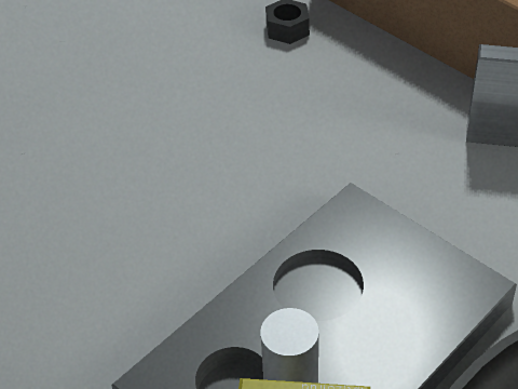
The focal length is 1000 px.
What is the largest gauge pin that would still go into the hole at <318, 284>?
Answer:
3.2 centimetres
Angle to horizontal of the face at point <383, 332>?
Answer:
0°
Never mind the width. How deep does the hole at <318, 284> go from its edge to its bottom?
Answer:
0.5 centimetres
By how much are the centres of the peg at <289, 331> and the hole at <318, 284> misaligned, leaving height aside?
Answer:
6.0 centimetres
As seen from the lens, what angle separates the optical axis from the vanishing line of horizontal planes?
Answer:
46°
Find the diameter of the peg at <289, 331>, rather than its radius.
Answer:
1.6 centimetres
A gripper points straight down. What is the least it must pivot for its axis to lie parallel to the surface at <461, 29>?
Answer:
0°
